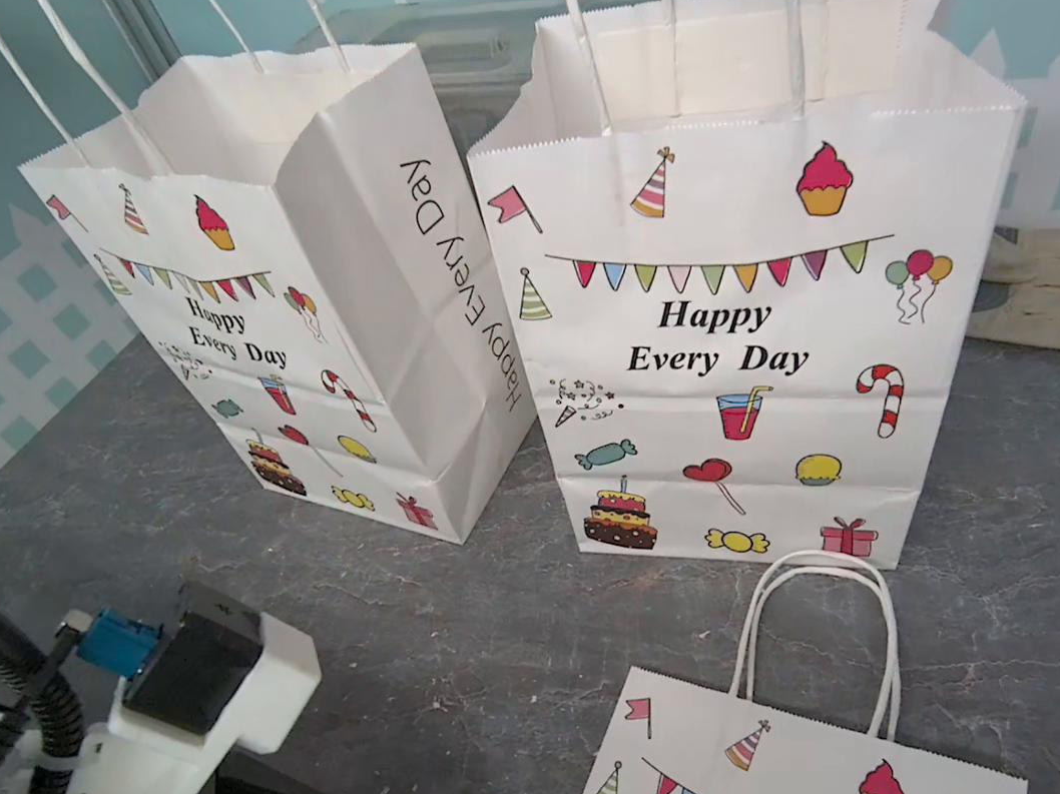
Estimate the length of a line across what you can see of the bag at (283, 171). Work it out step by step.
Real size: about 24.7 cm
Opposite edges: (118, 298), (423, 65)
Size in pixels = sqrt((423 - 118)^2 + (298 - 65)^2) = 384 px
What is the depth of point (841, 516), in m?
0.40
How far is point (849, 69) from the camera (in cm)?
34.6
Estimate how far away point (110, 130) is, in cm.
41.5
